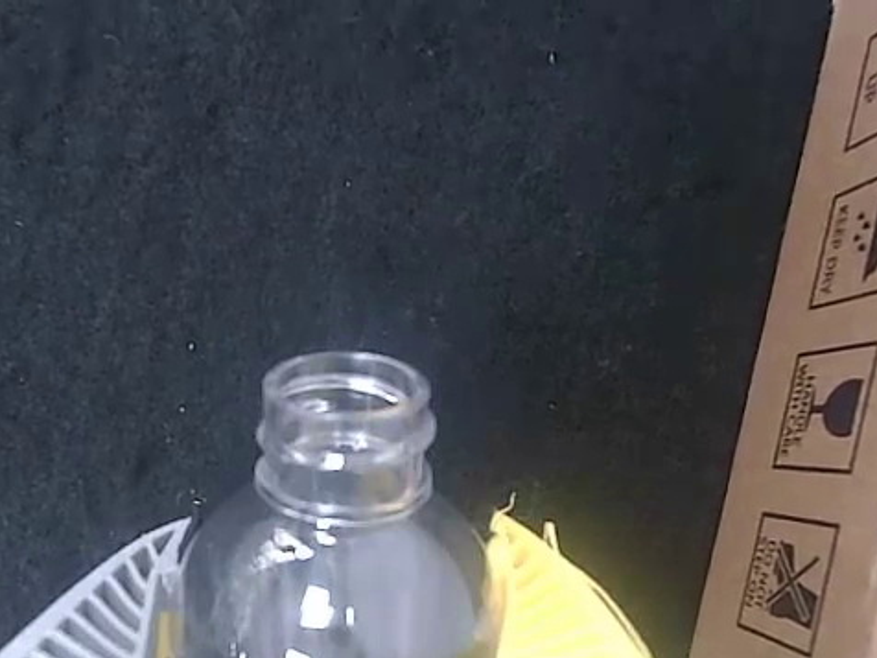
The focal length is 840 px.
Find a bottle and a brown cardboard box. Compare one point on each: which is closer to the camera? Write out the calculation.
Bottle: at (336, 636), depth ≈ 10.3 cm
Brown cardboard box: at (811, 634), depth ≈ 13.0 cm
Comparison: 10.3 < 13.0
Closer to the camera: bottle
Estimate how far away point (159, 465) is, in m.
0.174
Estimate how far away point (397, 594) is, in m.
0.105
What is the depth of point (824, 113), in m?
0.163
